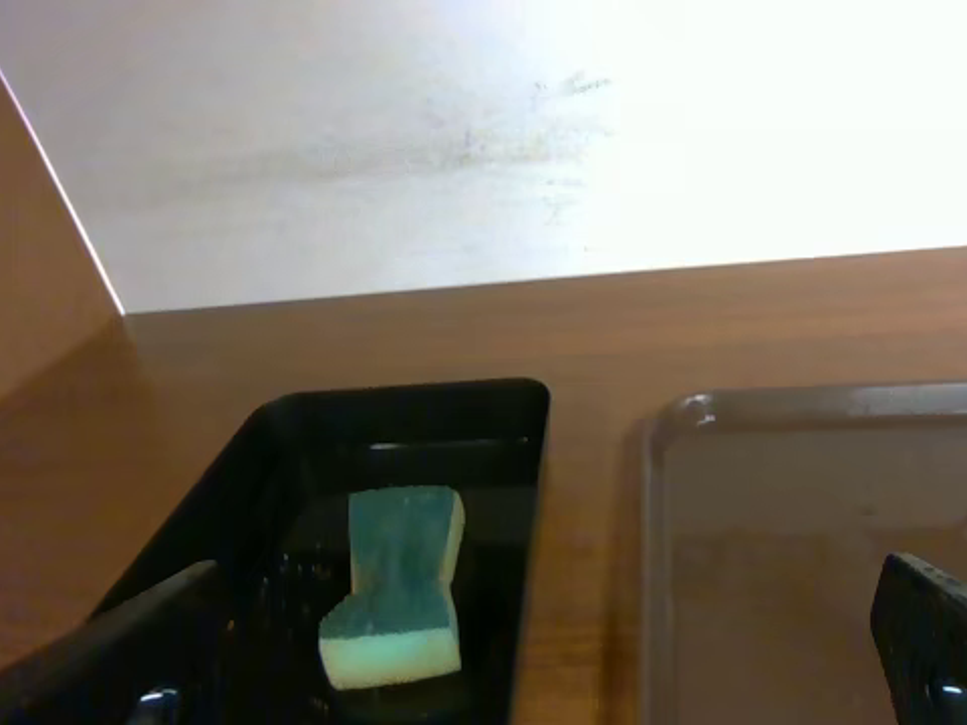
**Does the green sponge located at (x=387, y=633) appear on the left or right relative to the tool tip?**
My answer: left.

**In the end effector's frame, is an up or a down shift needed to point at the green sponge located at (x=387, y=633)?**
It's down.

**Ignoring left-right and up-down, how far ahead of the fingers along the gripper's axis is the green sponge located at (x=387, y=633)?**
Around 11.1 cm to go.

